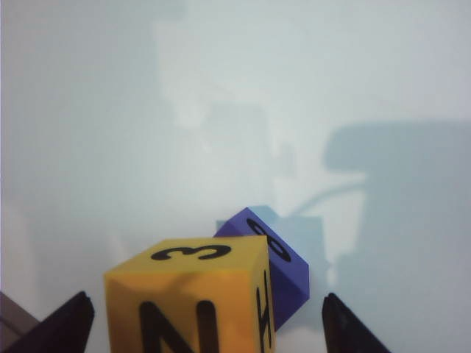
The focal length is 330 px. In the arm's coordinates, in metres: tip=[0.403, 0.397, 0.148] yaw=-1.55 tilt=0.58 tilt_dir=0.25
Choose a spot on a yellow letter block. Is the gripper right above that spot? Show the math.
Yellow letter block: at (195, 294)
Spot straight below the gripper: (216, 293)
Error right in the image ≈ -0.007 m
Error up in the image ≈ -0.001 m
Image right, in the arm's axes = (cos(yaw), sin(yaw)) = (cos(-1.55), sin(-1.55)) = (0.021, -1.000)
Image up, in the arm's axes = (-sin(yaw), cos(yaw)) = (1.000, 0.021)
Move = error right × image right + error up × image up = -0.007 × (0.021, -1.000) + (-0.001) × (1.000, 0.021) = (-0.001, 0.007) m
Target = tip + move = (0.403, 0.397) + (-0.001, 0.007) = (0.402, 0.404) m
Distance to move = √((-0.001)² + 0.007²) = 0.007 m
Lined up (within 0.02 m)? 0.007 < 0.02, so yes
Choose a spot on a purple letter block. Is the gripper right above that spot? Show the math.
Purple letter block: at (288, 268)
Spot straight below the gripper: (216, 293)
Error right in the image ≈ 0.022 m
Error up in the image ≈ -0.007 m (measured in the arm's xy plane; from this camera angle, the point appears above the landing spot)
Image right, in the arm's axes = (cos(yaw), sin(yaw)) = (cos(-1.55), sin(-1.55)) = (0.021, -1.000)
Image up, in the arm's axes = (-sin(yaw), cos(yaw)) = (1.000, 0.021)
Move = error right × image right + error up × image up = 0.022 × (0.021, -1.000) + (-0.007) × (1.000, 0.021) = (-0.007, -0.022) m
Target = tip + move = (0.403, 0.397) + (-0.007, -0.022) = (0.396, 0.375) m
Distance to move = √((-0.007)² + (-0.022)²) = 0.023 m
Lined up (within 0.02 m)? 0.023 ≥ 0.02, so no
